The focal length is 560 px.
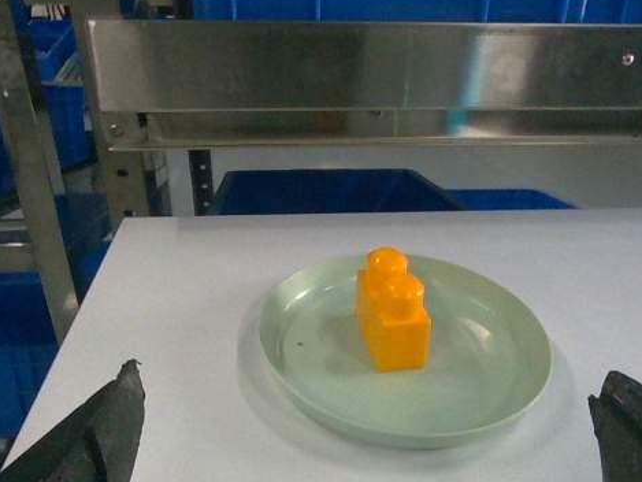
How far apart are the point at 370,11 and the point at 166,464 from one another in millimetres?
366

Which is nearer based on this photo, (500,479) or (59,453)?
(59,453)

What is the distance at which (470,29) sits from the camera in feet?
1.506

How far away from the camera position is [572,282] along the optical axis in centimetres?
44.6

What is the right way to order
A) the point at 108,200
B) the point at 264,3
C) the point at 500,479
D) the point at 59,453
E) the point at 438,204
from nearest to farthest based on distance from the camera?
the point at 59,453 < the point at 500,479 < the point at 264,3 < the point at 108,200 < the point at 438,204

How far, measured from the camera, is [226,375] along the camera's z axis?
1.101ft

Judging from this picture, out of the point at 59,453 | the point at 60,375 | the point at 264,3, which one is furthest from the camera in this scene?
the point at 264,3

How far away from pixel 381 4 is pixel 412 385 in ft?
0.990

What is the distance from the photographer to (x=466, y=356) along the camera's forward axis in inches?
13.70

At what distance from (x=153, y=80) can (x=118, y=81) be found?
28mm

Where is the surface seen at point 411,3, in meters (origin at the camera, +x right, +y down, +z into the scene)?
(0.072, -0.188, 0.456)

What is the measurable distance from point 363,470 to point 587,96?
15.34 inches

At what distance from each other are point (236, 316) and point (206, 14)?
0.780 ft

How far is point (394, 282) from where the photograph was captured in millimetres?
328

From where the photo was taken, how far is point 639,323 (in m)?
0.397

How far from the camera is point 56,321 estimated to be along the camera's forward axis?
67.5cm

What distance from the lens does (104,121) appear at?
48.7cm

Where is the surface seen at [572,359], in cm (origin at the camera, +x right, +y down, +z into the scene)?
(16.4, 7.7, 35.7)

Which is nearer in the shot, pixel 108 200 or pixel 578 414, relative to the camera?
pixel 578 414

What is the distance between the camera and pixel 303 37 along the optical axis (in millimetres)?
448

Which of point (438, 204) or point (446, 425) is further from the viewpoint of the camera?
point (438, 204)

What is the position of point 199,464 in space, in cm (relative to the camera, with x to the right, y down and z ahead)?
(-6.2, 11.5, 27.9)

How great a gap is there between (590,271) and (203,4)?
0.378 metres
